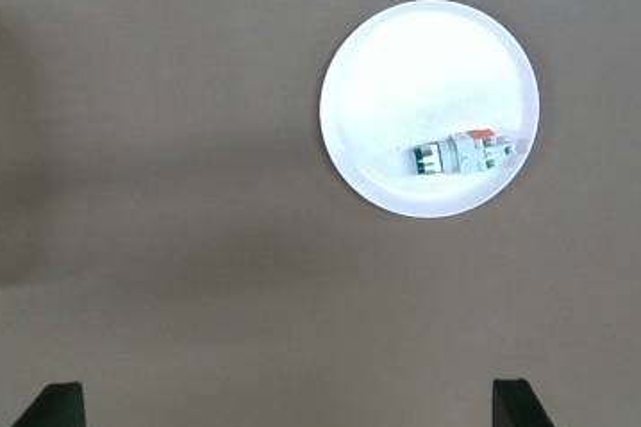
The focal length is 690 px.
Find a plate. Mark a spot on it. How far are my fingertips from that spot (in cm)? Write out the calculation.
Where the fingertips would meet: pixel (289, 392), depth: about 16.4 cm
Plate: pixel (427, 70), depth: about 59.3 cm
Ahead = object depth - fingertip depth = 59.3 - 16.4 = 42.9 cm
Right of the fingertips: about 9.0 cm
Down from the fingertips: about -12.0 cm
Total distance = sqrt(ahead^2 + right^2 + down^2) = sqrt(42.9^2 + 9.0^2 + (-12.0)^2) = 45.4 cm
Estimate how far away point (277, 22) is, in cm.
59.3
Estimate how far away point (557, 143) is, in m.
0.604
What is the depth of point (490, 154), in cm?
57.2
